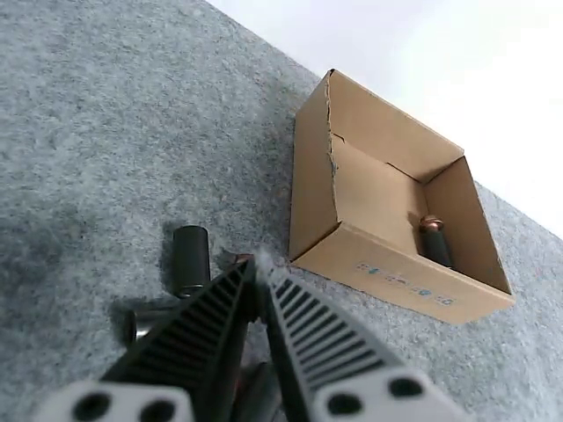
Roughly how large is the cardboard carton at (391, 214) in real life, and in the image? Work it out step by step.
Actual size ≈ 17.9 cm
Edge pixels: (295, 155), (510, 288)
Apparent size = sqrt((510 - 295)^2 + (288 - 155)^2) = 253 px
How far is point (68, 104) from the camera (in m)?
0.22
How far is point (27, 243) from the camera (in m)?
0.17
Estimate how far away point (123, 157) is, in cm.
22.1
